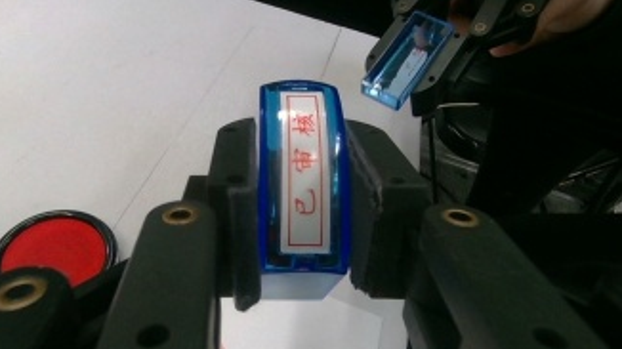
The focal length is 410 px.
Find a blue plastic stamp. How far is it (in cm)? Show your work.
Location: (392, 81)
Edges: (377, 100), (433, 18)
Size in pixels = sqrt((433 - 377)^2 + (100 - 18)^2) = 99 px
True size ≈ 5.2 cm
Distance from the camera = focal length * true size / size in pixels = 410 * 5.2 / 99 = 21.5 cm
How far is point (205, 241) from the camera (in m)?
0.073
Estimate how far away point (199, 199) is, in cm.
9.2
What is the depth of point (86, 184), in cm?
28.7
